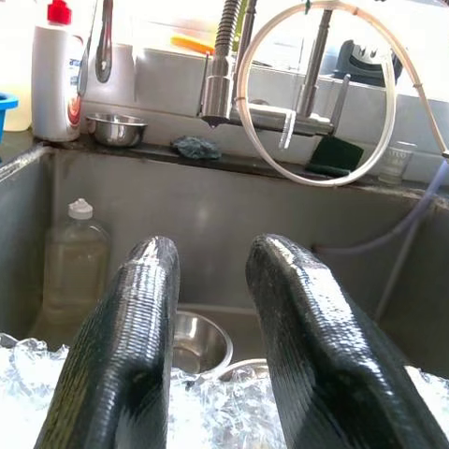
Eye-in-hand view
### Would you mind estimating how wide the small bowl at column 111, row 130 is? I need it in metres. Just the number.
0.073

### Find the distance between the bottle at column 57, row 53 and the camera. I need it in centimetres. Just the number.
44.2

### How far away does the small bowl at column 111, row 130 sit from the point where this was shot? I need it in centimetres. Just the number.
49.1

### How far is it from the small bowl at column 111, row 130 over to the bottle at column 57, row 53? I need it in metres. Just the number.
0.109

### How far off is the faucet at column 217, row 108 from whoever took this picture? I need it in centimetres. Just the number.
29.4

